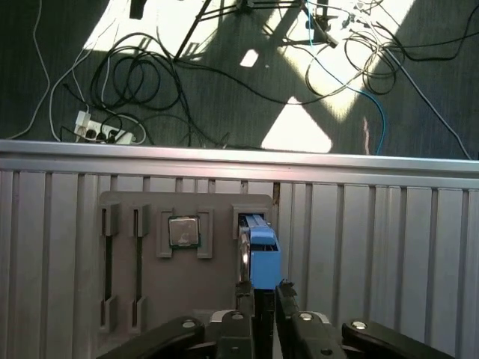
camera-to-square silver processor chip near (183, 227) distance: 340mm
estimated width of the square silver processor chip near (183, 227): 35mm
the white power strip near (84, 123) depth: 1172mm
